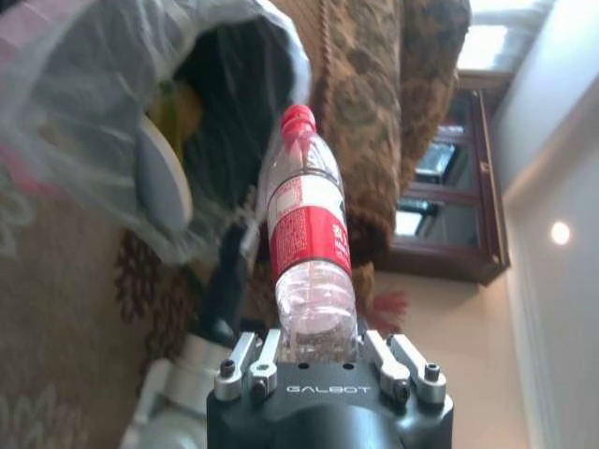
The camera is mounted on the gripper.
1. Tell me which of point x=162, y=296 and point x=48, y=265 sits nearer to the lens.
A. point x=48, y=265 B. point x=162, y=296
A
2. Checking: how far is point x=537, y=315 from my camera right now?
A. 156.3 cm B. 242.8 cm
B
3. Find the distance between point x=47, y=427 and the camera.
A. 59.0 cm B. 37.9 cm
A
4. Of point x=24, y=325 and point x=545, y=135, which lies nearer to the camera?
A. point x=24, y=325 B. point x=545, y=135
A
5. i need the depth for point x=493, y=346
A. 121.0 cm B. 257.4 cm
B
